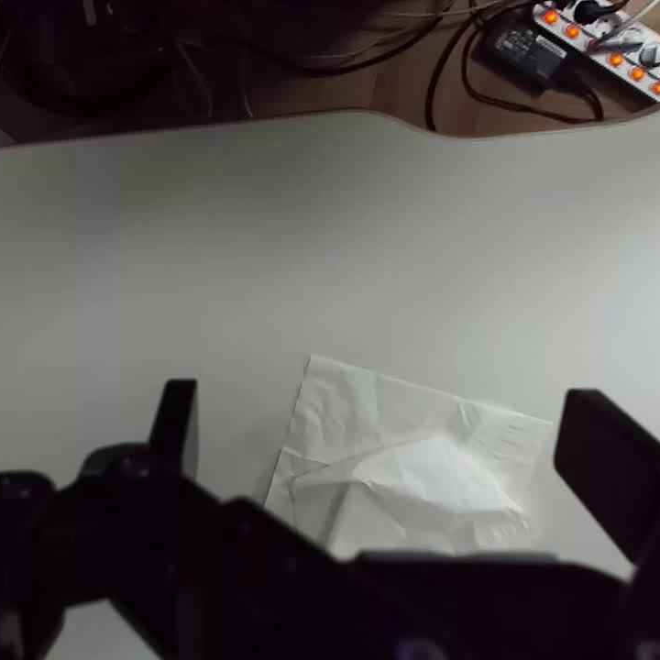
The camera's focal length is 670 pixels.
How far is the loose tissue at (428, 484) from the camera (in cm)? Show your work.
True size ≈ 22.8 cm
Edge pixels: (283, 443), (531, 513)
Size in the image = √((531 − 283)² + (513 − 443)²) = 258 px
Distance = focal length × true size / size in the image = 670 × 22.8 / 258 = 59.2 cm
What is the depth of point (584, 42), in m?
1.223
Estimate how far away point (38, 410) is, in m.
0.642
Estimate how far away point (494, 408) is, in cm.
57.9
